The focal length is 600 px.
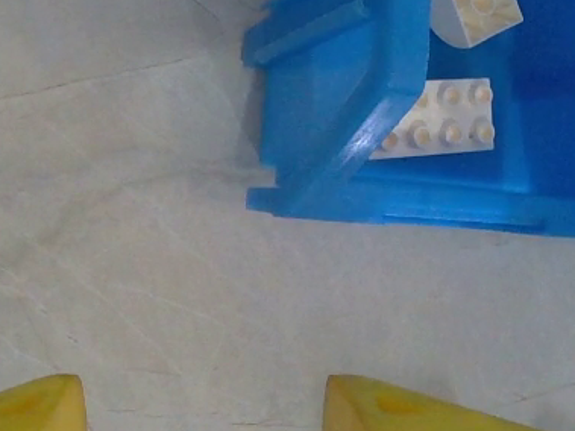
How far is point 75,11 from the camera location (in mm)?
218

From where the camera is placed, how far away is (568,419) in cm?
33.7

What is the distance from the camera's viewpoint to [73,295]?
0.738 ft

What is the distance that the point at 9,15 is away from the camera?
0.207 meters

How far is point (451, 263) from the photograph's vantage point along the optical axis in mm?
299

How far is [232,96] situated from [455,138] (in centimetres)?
9.7

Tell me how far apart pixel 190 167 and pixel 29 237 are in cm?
6.9

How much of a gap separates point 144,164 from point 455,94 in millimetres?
135

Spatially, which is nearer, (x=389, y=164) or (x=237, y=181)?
(x=237, y=181)

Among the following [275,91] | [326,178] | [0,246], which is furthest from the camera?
[275,91]

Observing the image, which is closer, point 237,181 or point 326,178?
point 326,178

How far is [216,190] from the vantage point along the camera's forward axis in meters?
0.247

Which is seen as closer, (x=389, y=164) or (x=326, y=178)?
(x=326, y=178)

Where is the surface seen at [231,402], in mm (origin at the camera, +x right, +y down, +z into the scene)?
(-24, 79, 256)

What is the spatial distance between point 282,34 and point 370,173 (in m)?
0.082

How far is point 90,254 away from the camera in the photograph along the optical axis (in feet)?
0.743

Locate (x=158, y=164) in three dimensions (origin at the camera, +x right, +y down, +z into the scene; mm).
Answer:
(-52, -21, 236)

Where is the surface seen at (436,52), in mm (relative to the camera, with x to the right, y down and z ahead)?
(67, -75, 282)

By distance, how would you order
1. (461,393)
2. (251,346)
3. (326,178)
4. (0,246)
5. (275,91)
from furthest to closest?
(461,393) → (251,346) → (275,91) → (0,246) → (326,178)

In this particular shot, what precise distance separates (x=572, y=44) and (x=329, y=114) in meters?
0.153

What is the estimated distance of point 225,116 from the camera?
9.70 inches

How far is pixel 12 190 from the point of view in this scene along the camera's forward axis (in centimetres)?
21.3

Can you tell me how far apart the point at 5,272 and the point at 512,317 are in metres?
0.241
